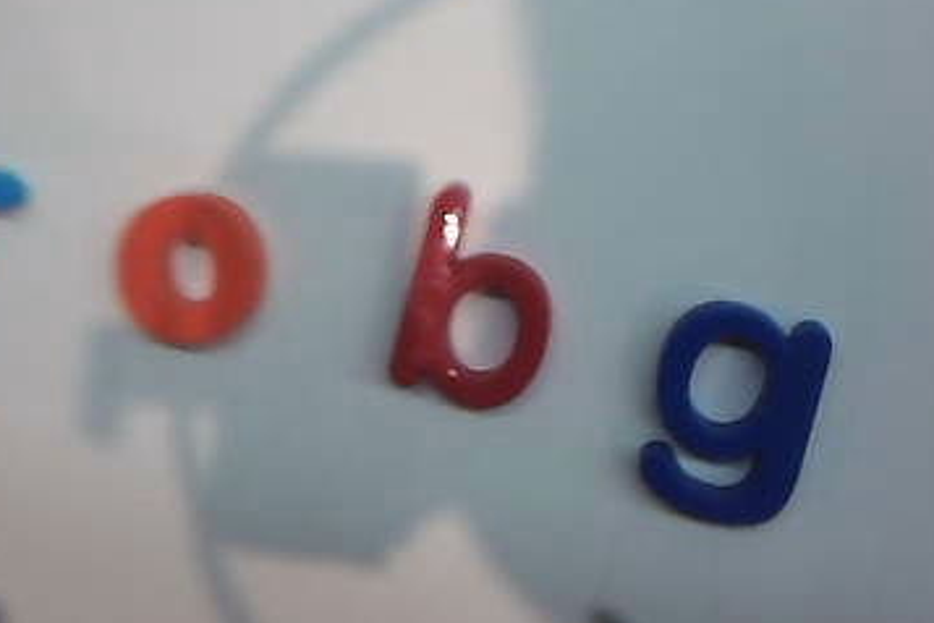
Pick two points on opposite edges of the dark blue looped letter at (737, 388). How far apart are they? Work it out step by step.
True size ≈ 3.3 cm
Endpoints: (704, 520), (757, 309)
Size in the image = √((757 - 704)² + (520 - 309)²) = 218 px
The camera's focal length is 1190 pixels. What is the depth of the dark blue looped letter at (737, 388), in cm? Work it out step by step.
Depth = focal length · true size / size in the image = 1190 · 3.3 / 218 = 18.0 cm
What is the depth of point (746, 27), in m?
0.18
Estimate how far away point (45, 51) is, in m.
0.20
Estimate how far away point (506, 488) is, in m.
0.19
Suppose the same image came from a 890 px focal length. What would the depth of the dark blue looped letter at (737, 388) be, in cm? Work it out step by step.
Depth = focal length · true size / size in the image = 890 · 3.3 / 218 = 13.5 cm
